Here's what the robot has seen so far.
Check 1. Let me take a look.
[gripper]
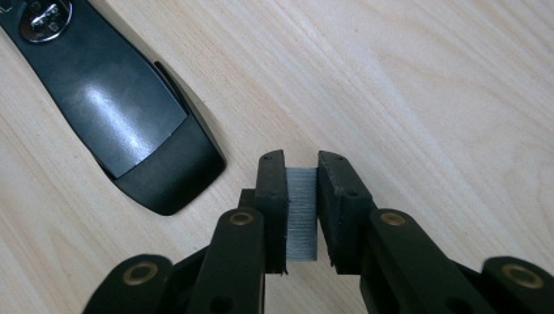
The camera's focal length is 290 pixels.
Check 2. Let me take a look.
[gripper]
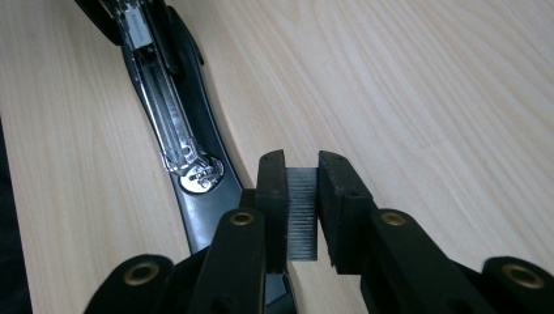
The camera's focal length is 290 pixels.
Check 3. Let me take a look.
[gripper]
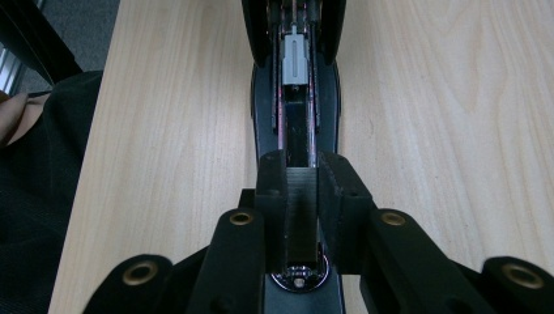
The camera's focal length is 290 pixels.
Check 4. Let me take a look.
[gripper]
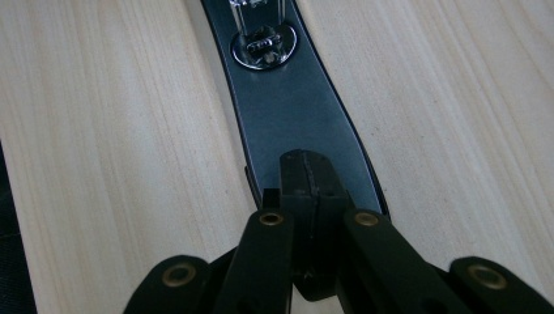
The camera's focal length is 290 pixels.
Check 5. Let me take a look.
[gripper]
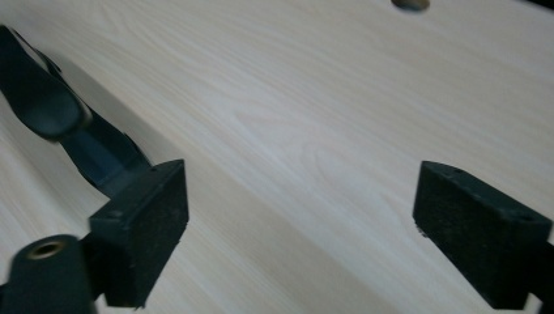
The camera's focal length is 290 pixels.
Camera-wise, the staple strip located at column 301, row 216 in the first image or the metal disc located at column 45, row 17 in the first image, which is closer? staple strip
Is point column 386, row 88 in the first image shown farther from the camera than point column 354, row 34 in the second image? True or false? False
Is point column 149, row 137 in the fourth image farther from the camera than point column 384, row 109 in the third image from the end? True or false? False
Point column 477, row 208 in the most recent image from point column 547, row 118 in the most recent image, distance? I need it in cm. 30.2
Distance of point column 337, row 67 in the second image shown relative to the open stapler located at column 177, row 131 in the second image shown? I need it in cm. 12.0
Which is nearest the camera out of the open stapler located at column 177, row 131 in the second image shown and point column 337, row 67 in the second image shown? open stapler located at column 177, row 131 in the second image shown
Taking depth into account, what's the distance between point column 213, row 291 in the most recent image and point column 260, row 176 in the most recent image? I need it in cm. 9.9
